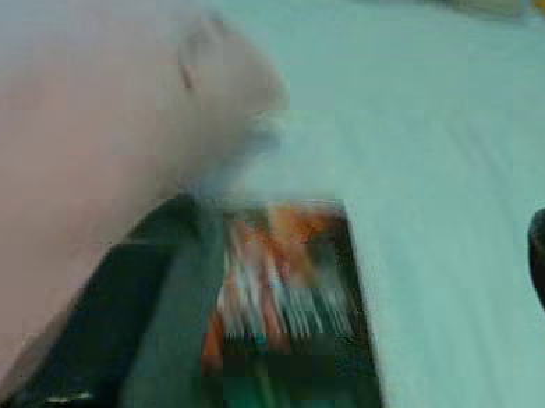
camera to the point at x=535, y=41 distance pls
85.6 cm
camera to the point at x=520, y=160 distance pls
48.1 cm
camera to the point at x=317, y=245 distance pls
32.8 cm
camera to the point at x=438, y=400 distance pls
25.8 cm
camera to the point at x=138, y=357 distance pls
6.5 cm
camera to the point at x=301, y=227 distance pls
33.9 cm
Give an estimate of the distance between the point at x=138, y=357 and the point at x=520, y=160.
48.1 cm
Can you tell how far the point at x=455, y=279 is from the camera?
33.0 cm
